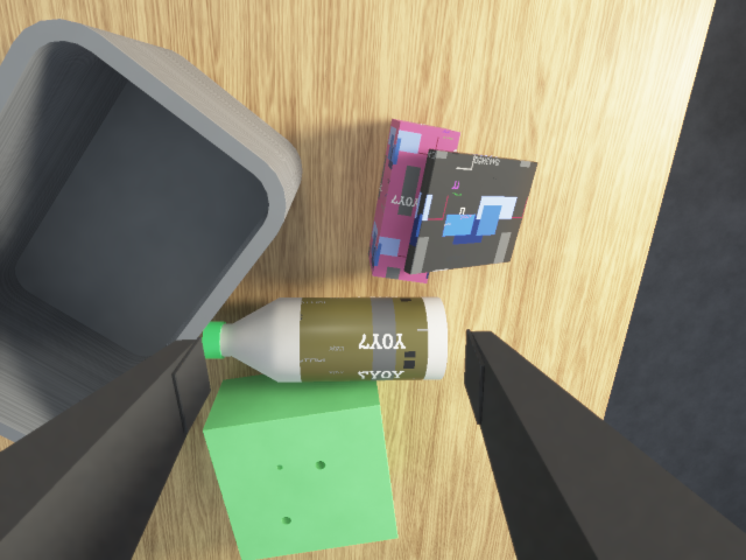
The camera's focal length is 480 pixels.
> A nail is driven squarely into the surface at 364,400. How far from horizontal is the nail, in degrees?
1
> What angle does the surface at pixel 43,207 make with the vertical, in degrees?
1
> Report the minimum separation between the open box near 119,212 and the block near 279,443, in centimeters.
5
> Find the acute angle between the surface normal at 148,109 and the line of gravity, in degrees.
0
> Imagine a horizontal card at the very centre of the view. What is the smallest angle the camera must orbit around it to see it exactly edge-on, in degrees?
69
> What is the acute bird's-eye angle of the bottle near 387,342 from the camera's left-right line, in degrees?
1
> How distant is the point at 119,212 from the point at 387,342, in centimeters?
23
